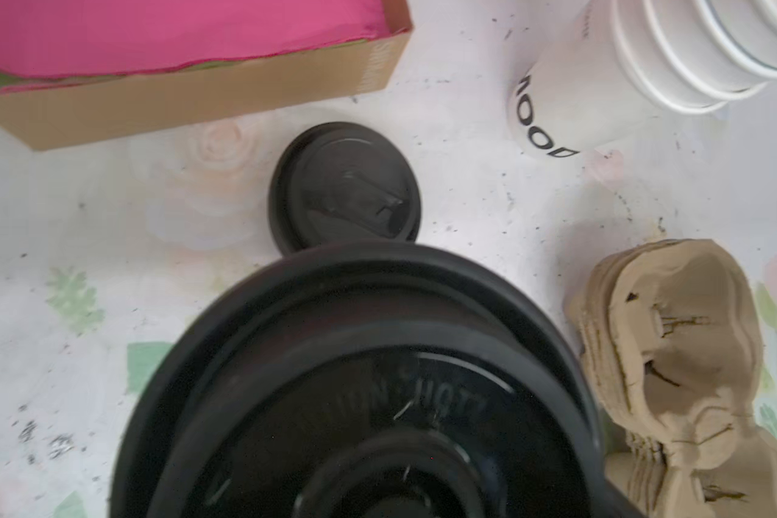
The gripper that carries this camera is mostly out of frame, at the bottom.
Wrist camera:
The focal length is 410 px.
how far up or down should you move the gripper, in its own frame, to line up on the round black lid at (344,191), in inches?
up: 0.7 inches
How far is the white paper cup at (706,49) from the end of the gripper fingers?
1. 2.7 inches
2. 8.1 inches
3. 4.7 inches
2.
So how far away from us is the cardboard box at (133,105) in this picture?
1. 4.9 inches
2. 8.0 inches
2.
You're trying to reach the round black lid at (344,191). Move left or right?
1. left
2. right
1.
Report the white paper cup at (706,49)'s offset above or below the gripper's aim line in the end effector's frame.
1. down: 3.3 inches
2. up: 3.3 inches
2.
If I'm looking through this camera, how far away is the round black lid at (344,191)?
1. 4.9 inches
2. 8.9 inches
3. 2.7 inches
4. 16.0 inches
2.
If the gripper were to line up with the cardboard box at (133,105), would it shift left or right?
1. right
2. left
2.
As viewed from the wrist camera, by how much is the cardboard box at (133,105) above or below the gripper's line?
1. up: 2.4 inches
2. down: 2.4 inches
1.
